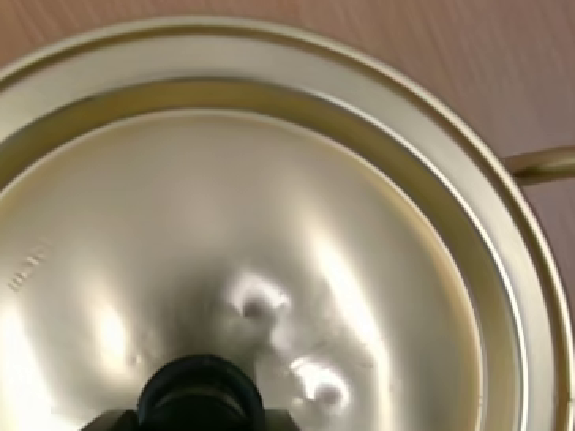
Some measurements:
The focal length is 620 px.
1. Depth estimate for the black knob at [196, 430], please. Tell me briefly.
The depth of the black knob at [196, 430] is 4.4 in.
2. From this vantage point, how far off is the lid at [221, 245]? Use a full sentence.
In camera coordinates, the lid at [221, 245] has a depth of 5.9 in.
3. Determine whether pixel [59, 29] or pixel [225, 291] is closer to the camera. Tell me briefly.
Depth-wise, of pixel [59, 29] and pixel [225, 291], the nearer is pixel [225, 291].
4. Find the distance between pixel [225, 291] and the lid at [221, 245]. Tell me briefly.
Pixel [225, 291] and the lid at [221, 245] are 0.4 in apart.
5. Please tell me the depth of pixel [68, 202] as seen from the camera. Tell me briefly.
The image puts pixel [68, 202] at a depth of 5.8 in.
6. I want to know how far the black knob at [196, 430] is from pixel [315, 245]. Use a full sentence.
Measured point to point, the black knob at [196, 430] and pixel [315, 245] are 2.2 in apart.
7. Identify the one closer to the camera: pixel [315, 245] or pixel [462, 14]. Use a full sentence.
Between pixel [315, 245] and pixel [462, 14], the one more in the foreground is pixel [315, 245].
